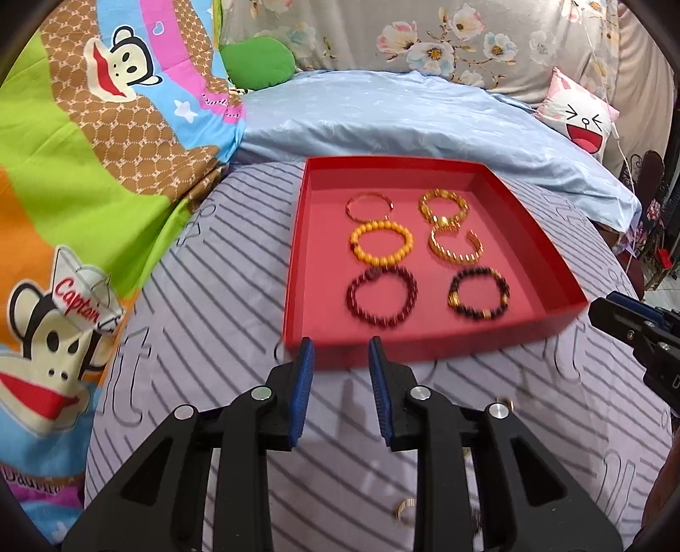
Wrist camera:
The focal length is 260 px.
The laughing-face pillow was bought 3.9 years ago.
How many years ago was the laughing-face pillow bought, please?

3.9 years ago

More than 10cm between the camera and the open gold cuff at 455,246? Answer yes or no.

Yes.

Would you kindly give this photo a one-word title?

Bracelets

How far is the open gold cuff at 455,246 to the light blue quilt at 403,119? (Unit: centimeters)

34.7

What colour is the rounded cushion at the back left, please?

The rounded cushion is green.

Give me the depth of the spot at 137,318. (Unit: centimeters)

20.1

Estimate depth: the light blue quilt at 403,119. (Unit: centimeters)

45.1

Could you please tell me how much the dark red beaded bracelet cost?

I'm sorry, but the bracelet's price can't be determined from the photo.

